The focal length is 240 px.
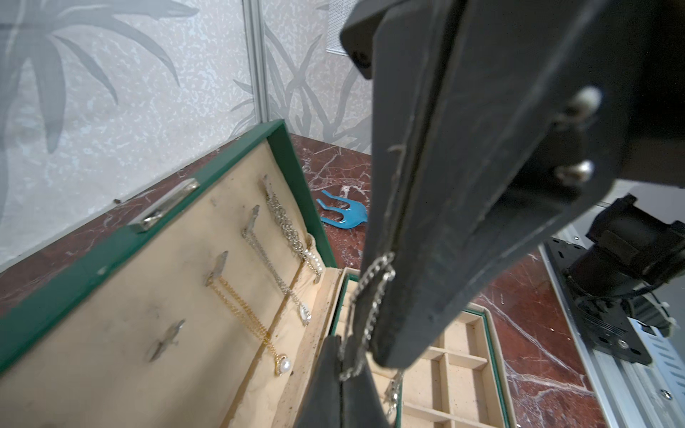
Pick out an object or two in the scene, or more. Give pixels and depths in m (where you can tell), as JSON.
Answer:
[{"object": "gold pearl necklace", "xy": [255, 322]}, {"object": "silver jewelry chain", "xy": [377, 264]}, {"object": "raised lid", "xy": [110, 252], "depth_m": 0.089}]

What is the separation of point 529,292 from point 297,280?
14.20 inches

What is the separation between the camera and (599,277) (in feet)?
1.100

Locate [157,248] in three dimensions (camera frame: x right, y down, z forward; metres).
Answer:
(-0.091, 0.017, 0.118)

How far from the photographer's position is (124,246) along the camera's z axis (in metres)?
0.091

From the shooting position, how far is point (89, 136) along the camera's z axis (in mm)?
381

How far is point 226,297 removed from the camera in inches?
6.09

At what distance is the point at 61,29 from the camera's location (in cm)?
32.7

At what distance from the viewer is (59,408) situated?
0.084 m

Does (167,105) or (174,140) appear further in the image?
(174,140)

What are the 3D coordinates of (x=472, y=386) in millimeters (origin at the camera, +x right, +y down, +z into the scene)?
(123, 153, 225)

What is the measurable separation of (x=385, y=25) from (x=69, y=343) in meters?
0.145

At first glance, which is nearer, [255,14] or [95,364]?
[95,364]

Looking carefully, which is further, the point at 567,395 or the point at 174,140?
the point at 174,140

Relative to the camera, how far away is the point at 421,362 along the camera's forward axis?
235 mm

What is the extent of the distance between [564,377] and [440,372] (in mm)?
178

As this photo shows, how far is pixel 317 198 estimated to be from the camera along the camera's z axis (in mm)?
471

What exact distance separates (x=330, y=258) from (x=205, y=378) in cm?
16.4
